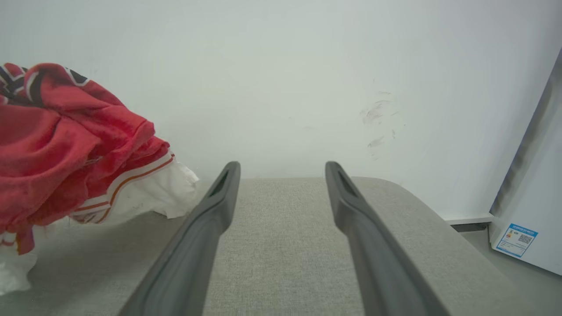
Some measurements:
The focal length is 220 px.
Tell me how far into the scene the white wall at pixel (307, 66) sits, measured from the camera. Answer: The white wall at pixel (307, 66) lies at roughly 54.6 cm from the camera.
So how far away from us is the garment at pixel (56, 145) in this picture? Answer: The camera sees the garment at pixel (56, 145) at a depth of 15.5 cm.
closer to camera: the surface at (105, 206) or the surface at (271, 109)? Answer: Looking at the surface at (105, 206) and the surface at (271, 109), what sits nearer the lens is the surface at (105, 206).
How far from the garment at pixel (56, 145) is the surface at (322, 231)? Answer: Straight-line distance, the surface at (322, 231) to the garment at pixel (56, 145): 30.7 cm.
In terms of distance from the camera, by what margin does the surface at (357, 103) exceed the surface at (322, 231)? Answer: From the viewpoint, the surface at (357, 103) is farther than the surface at (322, 231) by approximately 27.2 cm.
How far into the scene is the surface at (151, 220), counting from the camera? Answer: In this image, the depth of the surface at (151, 220) is roughly 31.7 cm.
Which object lies further away from the lens, the surface at (111, 117) or the surface at (286, 249)? Answer: Of the surface at (111, 117) and the surface at (286, 249), the more distant from the viewpoint is the surface at (286, 249).
